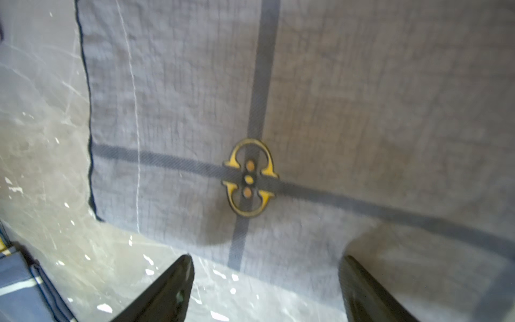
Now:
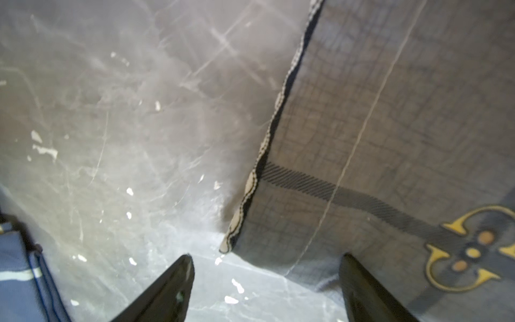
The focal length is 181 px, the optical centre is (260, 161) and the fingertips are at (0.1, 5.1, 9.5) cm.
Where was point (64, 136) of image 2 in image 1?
[21, 176]
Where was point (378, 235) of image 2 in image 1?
[192, 185]
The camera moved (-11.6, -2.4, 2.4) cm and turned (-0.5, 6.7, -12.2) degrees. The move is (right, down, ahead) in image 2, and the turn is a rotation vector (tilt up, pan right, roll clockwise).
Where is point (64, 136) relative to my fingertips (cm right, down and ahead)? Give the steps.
Same point in image 1: (21, 176)
Lens distortion: small
Without the rotation = (21, 176) rotated by (0.5, -6.7, 12.2) degrees = (-45, 114)
Parallax in x = -45 - 64 = -109 px
Pixels from centre = -45 - 260 = -305 px
Depth = (focal length * move right - pixels from centre * move ahead) / parallax = (181 * (-11.6) - (-305) * 2.4) / (-109) = (-2099.6 - (-732)) / (-109) = -1367.6 / (-109) = 12.5 cm
Right of the camera = (x - centre x) * depth / focal length = (64 - 260) * 12.5 / 181 = -13.5 cm
Down from the camera = (y - centre y) * depth / focal length = (136 - 161) * 12.5 / 181 = -1.7 cm
From the fingertips = (right, down, depth) - fingertips = (-13.5, -1.7, 12.5) - (0.1, 5.1, 9.5) = (-13.6, -6.8, 3.0) cm
Would the fingertips close on that exact spot? no
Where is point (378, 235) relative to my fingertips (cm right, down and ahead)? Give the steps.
Same point in image 1: (192, 185)
Lens distortion: small
Without the rotation = (192, 185) rotated by (0.5, -6.7, 12.2) degrees = (163, 167)
Parallax in x = 163 - 378 = -215 px
Pixels from centre = 163 - 260 = -97 px
Depth = (focal length * move right - pixels from centre * move ahead) / parallax = (181 * (-11.6) - (-97) * 2.4) / (-215) = (-2099.6 - (-232.8)) / (-215) = -1866.8 / (-215) = 8.7 cm
Right of the camera: about 5.7 cm
Down from the camera: about 3.3 cm
From the fingertips = (right, down, depth) - fingertips = (5.7, 3.3, 8.7) - (0.1, 5.1, 9.5) = (5.6, -1.8, -0.8) cm
Would the fingertips close on that exact spot? no
